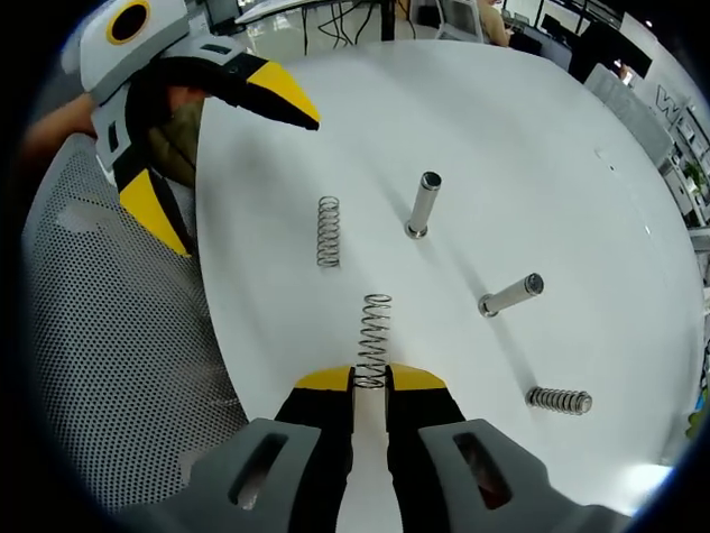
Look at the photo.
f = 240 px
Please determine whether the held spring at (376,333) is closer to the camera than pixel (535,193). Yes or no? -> Yes.
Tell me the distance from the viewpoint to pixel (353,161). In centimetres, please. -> 19.9 cm.
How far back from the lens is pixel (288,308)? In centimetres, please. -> 15.7 cm.
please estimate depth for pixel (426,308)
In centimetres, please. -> 15.1 cm.
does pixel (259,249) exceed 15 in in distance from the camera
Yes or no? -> No.
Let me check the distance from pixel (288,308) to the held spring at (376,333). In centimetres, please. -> 6.1 cm.
